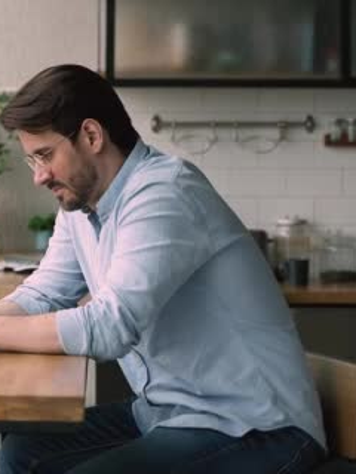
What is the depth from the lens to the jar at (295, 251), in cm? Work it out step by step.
Edge pixels: (290, 216), (295, 285)
True size across the view ≈ 29.5 cm
Size in pixels = √((295 − 290)² + (285 − 216)²) = 69 px
Focal length ≈ 1230 px
Depth = focal length × true size ÷ size in pixels = 1230 × 29.5 ÷ 69 = 525.9 cm
